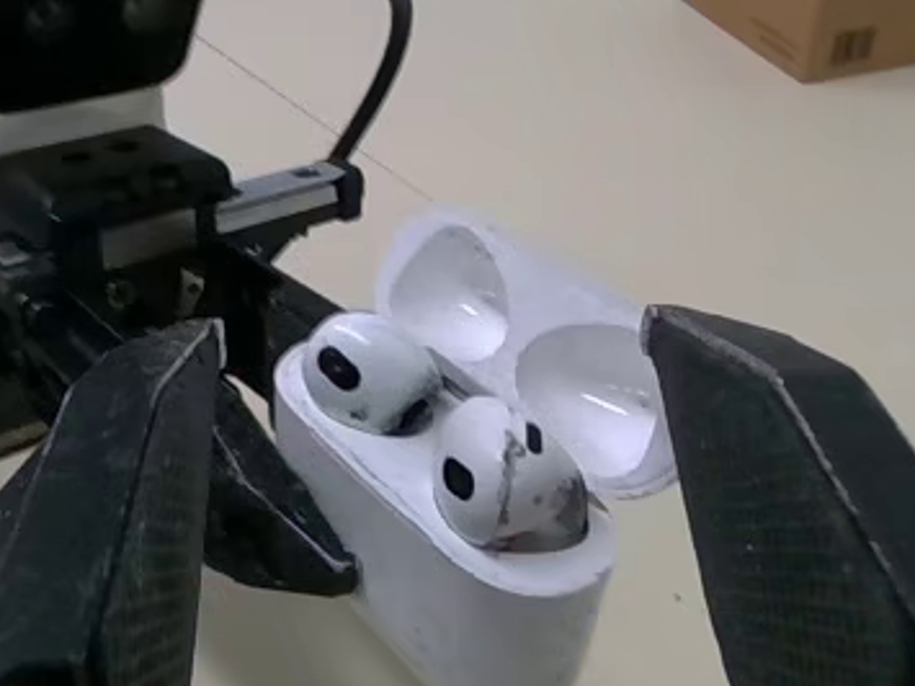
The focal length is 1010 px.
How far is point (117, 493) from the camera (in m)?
0.07
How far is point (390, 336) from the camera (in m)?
0.14
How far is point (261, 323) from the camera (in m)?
0.19
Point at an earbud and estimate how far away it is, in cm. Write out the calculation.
Pixel: (509, 486)
Endpoints: (434, 474), (581, 474)
Span in the image = 581 − 434 = 147 px
Actual span ≈ 1.7 cm
Depth = focal length × actual span ÷ span in the image = 1010 × 1.7 ÷ 147 = 11.7 cm
